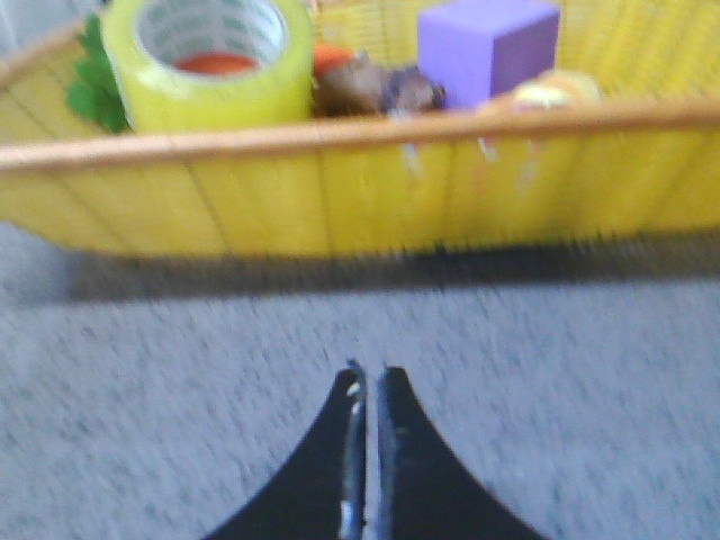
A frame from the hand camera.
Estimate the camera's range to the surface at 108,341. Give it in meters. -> Approximately 0.213m.
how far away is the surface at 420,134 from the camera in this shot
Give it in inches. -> 6.9in from the camera.
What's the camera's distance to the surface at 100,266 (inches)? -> The camera is 10.0in from the surface at 100,266.
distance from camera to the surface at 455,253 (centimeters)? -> Roughly 25.0cm from the viewpoint.
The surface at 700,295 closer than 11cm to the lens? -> Nope.
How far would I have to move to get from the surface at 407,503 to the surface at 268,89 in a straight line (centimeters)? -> Somewhere around 25.4cm.
